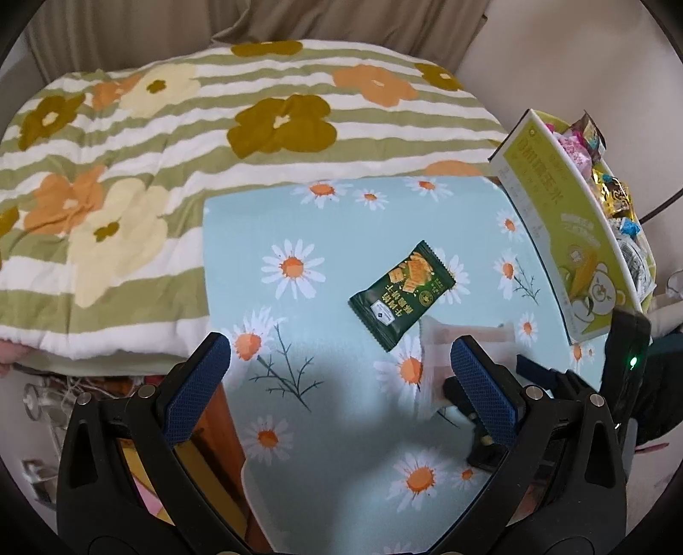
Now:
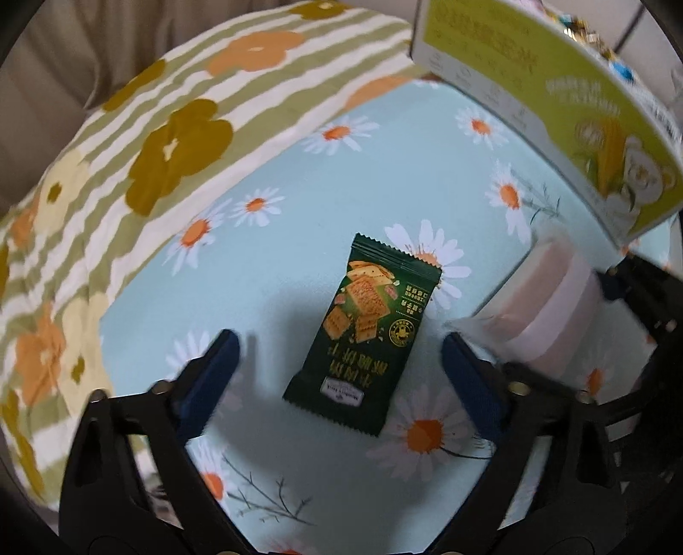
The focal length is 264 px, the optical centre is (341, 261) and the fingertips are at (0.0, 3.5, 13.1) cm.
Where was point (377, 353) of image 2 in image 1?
[410, 301]
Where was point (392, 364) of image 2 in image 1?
[415, 311]
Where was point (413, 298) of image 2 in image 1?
[437, 285]
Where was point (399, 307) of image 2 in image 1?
[429, 285]
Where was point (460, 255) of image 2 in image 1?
[467, 283]
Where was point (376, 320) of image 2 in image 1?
[416, 284]
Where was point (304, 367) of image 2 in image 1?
[370, 288]
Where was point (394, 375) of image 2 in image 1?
[412, 319]
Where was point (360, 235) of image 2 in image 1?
[424, 242]
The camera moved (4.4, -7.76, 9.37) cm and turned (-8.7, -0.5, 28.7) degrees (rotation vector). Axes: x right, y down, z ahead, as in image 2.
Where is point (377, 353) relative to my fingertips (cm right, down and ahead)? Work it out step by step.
Same point in image 1: (410, 301)
Lens distortion: small
Without the rotation = (410, 301) rotated by (8.7, 0.5, -28.7) degrees = (413, 224)
Disparity in y = 224 - 353 = -129 px
Pixels from centre = 224 - 261 = -37 px
Depth = (focal length · move down - pixels from centre · move ahead) / disparity = (264 · (-7.76) - (-37) · 9.37) / (-129) = (-2048.64 - (-346.69)) / (-129) = -1701.95 / (-129) = 13.2 cm
Right of the camera ≈ 1.9 cm
Down from the camera ≈ 4.8 cm
Offset = (right, down, depth) - fingertips = (1.9, 4.8, 13.2) - (0.0, 3.5, 13.1) = (1.9, 1.3, 0.1) cm
Between the fingers? maybe
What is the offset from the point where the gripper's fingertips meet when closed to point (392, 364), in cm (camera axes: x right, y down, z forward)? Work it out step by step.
Same point in image 1: (415, 311)
Lens distortion: small
Without the rotation = (415, 311) rotated by (8.7, 0.5, -28.7) degrees = (422, 230)
Disparity in y = 230 - 364 = -134 px
Pixels from centre = 230 - 261 = -31 px
Depth = (focal length · move down - pixels from centre · move ahead) / disparity = (264 · (-7.76) - (-31) · 9.37) / (-134) = (-2048.64 - (-290.47)) / (-134) = -1758.17 / (-134) = 13.1 cm
Right of the camera ≈ 2.7 cm
Down from the camera ≈ 5.5 cm
Offset = (right, down, depth) - fingertips = (2.7, 5.5, 13.1) - (0.0, 3.5, 13.1) = (2.7, 2.0, 0.0) cm
Between the fingers? no
